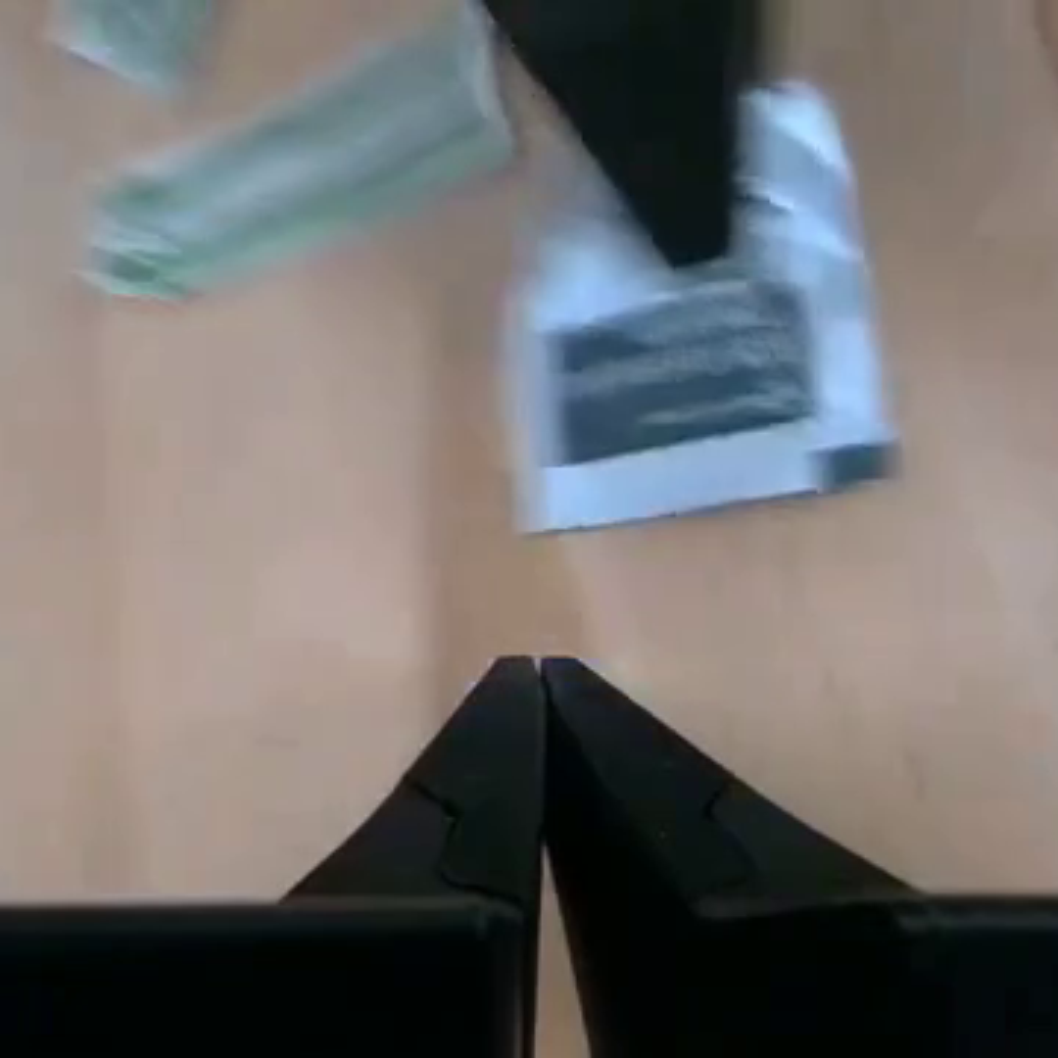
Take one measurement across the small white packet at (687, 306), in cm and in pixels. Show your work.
Physical size ≈ 5.1 cm
Endpoints: (512, 334), (869, 278)
Apparent size = √((869 - 512)² + (334 - 278)²) = 361 px
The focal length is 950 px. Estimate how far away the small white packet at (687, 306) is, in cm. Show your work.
Depth = focal length · physical size / apparent size = 950 · 5.1 / 361 = 13.4 cm
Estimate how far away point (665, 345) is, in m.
0.136
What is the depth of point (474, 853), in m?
0.063
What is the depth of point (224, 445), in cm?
16.6
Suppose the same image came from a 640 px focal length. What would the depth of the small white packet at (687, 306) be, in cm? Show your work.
Depth = focal length · physical size / apparent size = 640 · 5.1 / 361 = 9.0 cm
